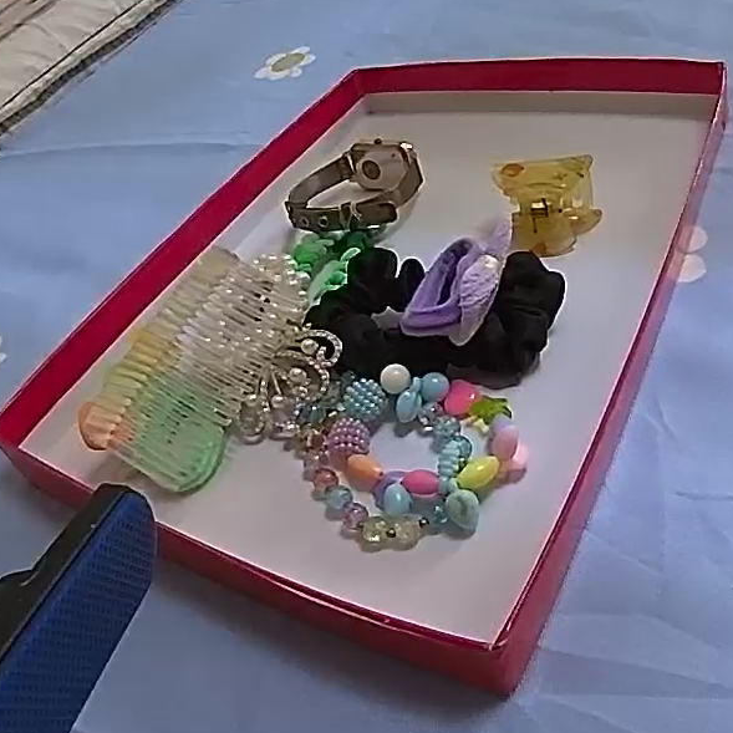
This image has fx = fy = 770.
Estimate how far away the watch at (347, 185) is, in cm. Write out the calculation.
Actual size ~ 6.4 cm
Endpoints: (288, 191), (422, 178)
Size in pixels = sqrt((422 - 288)**2 + (191 - 178)**2) = 135 px
Distance from the camera = focal length * actual size / size in pixels = 770 * 6.4 / 135 = 36.5 cm
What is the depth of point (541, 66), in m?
0.38
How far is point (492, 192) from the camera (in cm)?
33.9
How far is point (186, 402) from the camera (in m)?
0.25
